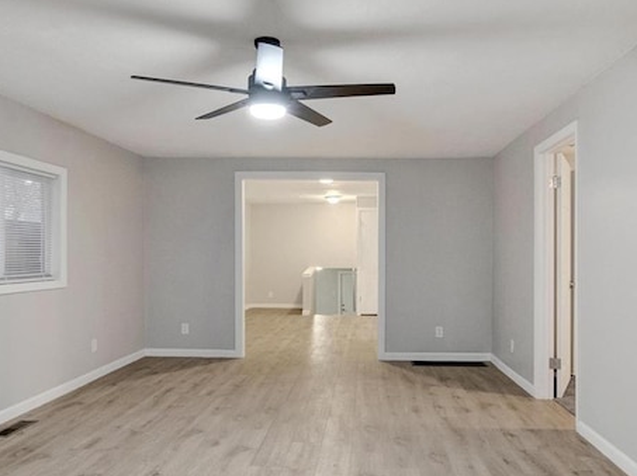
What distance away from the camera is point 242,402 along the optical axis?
172 inches

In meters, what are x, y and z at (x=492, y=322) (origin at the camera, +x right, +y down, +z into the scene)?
(1.96, 0.95, 5.99)

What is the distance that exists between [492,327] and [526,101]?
290 cm

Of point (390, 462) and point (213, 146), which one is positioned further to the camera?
point (213, 146)

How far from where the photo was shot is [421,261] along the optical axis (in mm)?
6100

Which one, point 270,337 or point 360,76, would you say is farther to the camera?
point 270,337

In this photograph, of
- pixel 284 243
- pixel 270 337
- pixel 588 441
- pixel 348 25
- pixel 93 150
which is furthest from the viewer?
pixel 284 243

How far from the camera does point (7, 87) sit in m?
3.72

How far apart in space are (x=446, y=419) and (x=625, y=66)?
2.57 m

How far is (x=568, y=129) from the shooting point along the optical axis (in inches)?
150

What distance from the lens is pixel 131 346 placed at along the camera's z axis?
5.95 m

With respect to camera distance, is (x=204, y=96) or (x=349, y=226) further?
(x=349, y=226)

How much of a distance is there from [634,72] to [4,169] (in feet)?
13.7

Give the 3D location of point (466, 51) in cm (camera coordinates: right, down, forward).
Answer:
(81, -102, 298)

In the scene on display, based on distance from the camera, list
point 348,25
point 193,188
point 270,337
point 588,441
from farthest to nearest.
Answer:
point 270,337, point 193,188, point 588,441, point 348,25

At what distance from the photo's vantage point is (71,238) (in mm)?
4785

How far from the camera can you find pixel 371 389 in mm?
4776

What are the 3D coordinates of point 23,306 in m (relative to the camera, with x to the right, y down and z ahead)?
(-2.22, 0.52, 4.11)

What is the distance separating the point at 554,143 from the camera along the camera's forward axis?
13.5ft

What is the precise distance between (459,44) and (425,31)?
0.26m

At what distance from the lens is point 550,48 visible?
2.95m

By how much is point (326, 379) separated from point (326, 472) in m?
2.24

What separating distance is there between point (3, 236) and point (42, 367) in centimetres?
109
